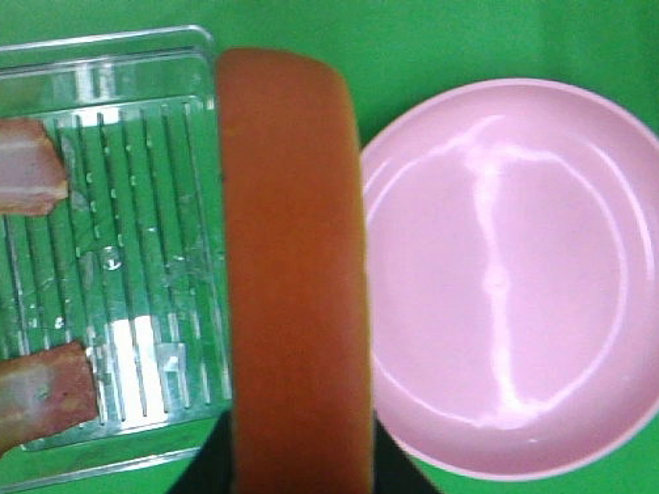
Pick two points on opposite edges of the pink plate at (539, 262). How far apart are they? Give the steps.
True size ~ 20.3 cm
Edges: (529, 80), (548, 474)
Size in pixels = sqrt((548 - 529)**2 + (474 - 80)**2) = 394 px
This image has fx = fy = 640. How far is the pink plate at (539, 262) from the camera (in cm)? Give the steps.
Depth = focal length * true size / size in pixels = 640 * 20.3 / 394 = 33.0 cm
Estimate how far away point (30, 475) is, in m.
0.339
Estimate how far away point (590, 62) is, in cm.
36.9
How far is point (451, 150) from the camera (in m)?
0.351
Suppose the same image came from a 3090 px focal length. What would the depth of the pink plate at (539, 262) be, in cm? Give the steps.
Depth = focal length * true size / size in pixels = 3090 * 20.3 / 394 = 159.2 cm
